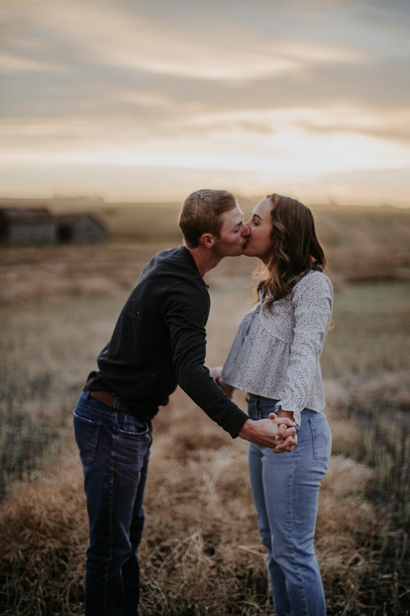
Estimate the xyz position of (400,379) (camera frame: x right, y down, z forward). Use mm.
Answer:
(3122, 1142, 7113)

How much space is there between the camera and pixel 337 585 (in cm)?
294

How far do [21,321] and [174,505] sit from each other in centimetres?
842

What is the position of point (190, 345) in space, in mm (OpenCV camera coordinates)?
(-64, 162, 1943)

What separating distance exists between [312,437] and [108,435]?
996mm

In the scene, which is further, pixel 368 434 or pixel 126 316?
pixel 368 434

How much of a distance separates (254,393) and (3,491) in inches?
110

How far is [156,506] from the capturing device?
3689mm

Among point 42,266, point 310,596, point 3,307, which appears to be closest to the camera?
point 310,596

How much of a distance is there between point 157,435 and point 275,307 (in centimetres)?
318

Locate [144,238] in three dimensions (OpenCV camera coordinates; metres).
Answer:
(-6.02, -6.94, 44.50)

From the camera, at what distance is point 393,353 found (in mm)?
8484

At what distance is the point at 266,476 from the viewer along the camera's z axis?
2.15 meters

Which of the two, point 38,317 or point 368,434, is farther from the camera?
point 38,317

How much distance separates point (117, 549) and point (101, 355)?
972 mm

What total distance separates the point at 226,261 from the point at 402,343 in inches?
770

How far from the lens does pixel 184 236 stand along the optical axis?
7.43 ft

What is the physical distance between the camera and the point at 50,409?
18.4ft

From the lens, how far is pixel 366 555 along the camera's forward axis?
3.19 metres

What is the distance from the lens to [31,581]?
9.47ft

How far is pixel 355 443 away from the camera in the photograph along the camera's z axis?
496 cm

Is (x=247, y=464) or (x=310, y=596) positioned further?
(x=247, y=464)

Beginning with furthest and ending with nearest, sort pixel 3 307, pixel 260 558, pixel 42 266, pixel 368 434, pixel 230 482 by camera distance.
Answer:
pixel 42 266 → pixel 3 307 → pixel 368 434 → pixel 230 482 → pixel 260 558
